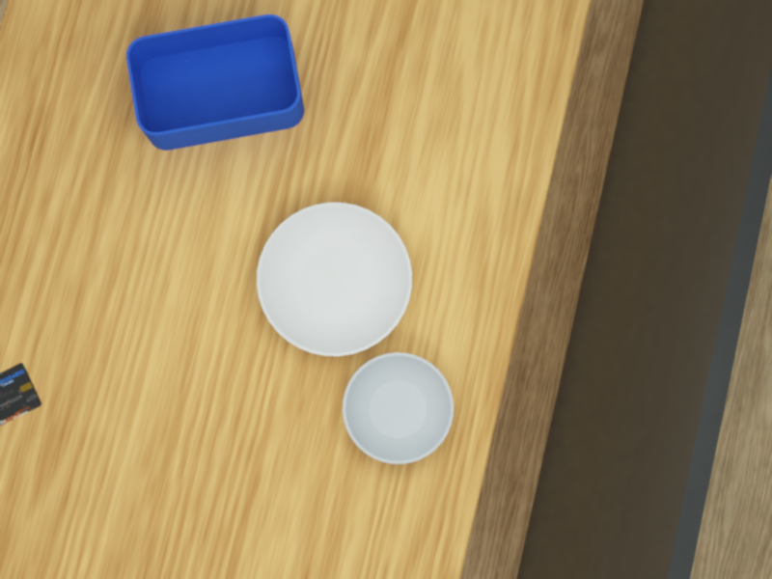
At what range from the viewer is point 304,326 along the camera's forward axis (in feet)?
4.63

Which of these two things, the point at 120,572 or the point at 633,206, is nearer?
the point at 120,572

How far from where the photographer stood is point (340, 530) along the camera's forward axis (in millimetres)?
1392

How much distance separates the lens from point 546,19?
57.94 inches

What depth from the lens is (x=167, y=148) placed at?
4.733 feet

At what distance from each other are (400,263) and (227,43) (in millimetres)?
329

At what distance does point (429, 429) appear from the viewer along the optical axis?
4.579 feet

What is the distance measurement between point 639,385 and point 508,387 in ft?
2.69

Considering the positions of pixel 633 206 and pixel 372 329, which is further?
pixel 633 206

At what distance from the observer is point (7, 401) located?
1413 millimetres

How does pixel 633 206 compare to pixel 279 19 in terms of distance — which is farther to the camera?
pixel 633 206

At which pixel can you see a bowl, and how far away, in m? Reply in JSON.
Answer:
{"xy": [398, 408], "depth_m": 1.406}

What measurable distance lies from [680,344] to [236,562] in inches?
20.94

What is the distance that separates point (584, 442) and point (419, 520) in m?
0.50

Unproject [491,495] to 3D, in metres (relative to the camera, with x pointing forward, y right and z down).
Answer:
(2.282, 0.190, 0.371)

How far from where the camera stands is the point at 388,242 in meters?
1.42

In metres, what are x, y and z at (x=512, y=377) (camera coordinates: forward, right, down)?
(2.311, 0.231, 0.161)

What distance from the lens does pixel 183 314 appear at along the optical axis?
4.679 feet
